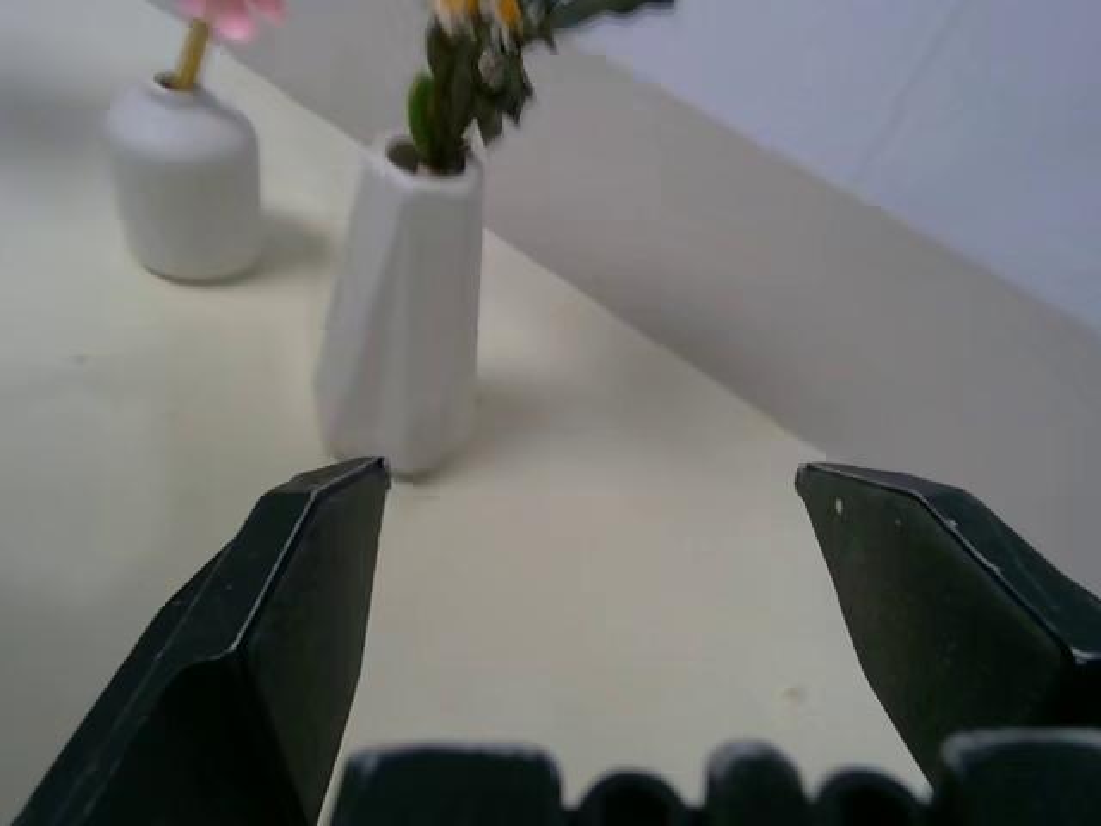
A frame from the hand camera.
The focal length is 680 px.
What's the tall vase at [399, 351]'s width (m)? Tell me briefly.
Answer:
The real width of the tall vase at [399, 351] is roughly 0.064 metres.
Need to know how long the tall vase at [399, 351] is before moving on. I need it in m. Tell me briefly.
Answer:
The estimated length of the tall vase at [399, 351] is 0.147 metres.
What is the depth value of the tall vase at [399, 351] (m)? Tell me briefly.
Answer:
From the viewpoint of this photo, the tall vase at [399, 351] is 0.285 metres away.
